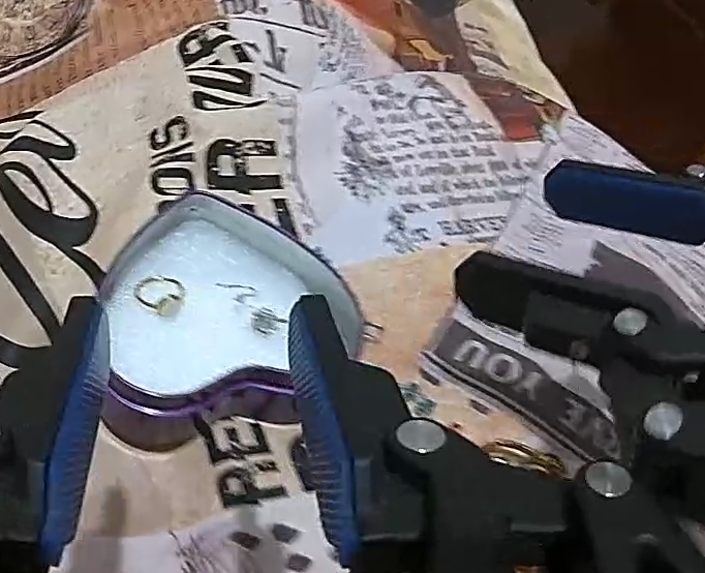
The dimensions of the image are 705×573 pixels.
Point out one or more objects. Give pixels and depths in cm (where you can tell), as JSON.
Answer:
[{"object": "purple heart-shaped box", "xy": [201, 400], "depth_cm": 20.8}, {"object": "gold ring", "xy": [156, 294]}, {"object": "bedspread", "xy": [97, 69]}]

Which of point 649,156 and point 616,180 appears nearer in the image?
point 616,180

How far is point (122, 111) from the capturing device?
32.5 centimetres

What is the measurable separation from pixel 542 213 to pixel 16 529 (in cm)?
35.1

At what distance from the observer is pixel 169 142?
313mm

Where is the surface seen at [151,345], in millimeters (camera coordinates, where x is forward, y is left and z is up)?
(222, 71, -23)

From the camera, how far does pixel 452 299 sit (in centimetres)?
31.2

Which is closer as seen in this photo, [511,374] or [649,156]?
[511,374]

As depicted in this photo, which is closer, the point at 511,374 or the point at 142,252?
the point at 142,252

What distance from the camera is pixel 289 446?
236 millimetres

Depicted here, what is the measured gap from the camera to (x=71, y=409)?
0.088 m

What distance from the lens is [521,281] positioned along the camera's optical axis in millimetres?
147

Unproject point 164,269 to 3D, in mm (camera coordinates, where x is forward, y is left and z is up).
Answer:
(247, 74, 6)

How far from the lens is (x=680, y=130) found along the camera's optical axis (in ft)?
5.817

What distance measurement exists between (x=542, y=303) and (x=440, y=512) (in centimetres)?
7.9

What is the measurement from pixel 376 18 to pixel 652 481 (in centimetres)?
60.1

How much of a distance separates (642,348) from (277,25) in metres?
0.379

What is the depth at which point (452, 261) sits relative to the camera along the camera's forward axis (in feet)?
1.068
